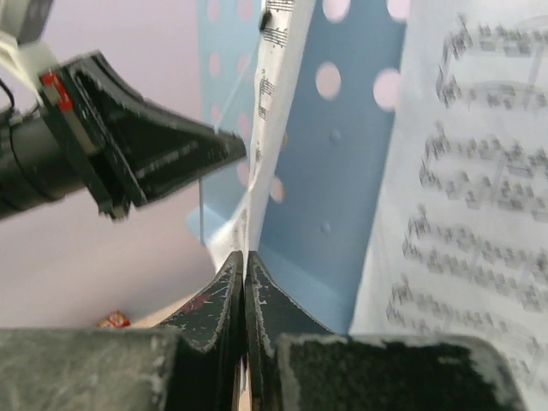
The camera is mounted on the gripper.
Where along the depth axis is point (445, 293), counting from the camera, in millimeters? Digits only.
196

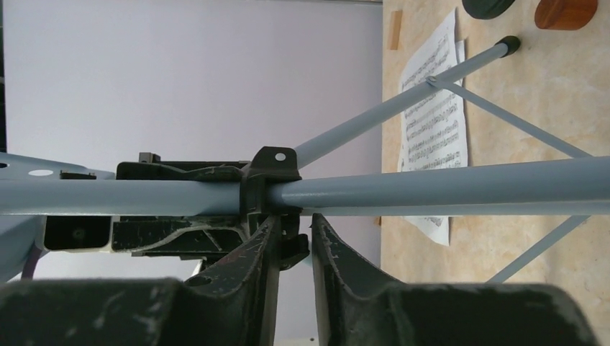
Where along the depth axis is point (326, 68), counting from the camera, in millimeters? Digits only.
811

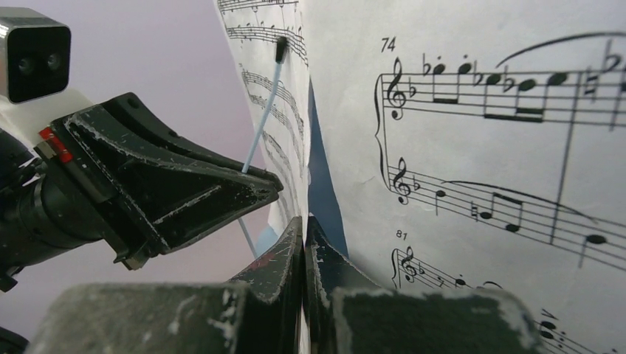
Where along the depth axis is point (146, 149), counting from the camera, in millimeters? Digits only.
192

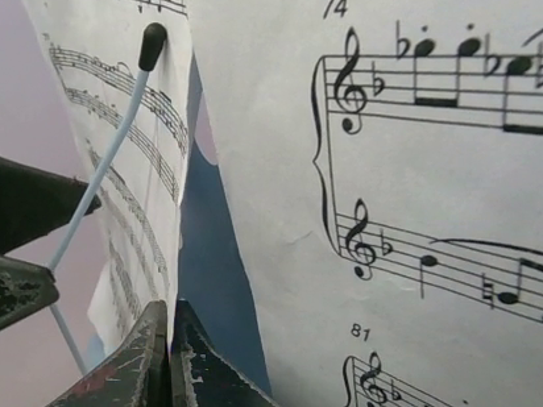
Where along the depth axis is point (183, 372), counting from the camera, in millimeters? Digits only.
95

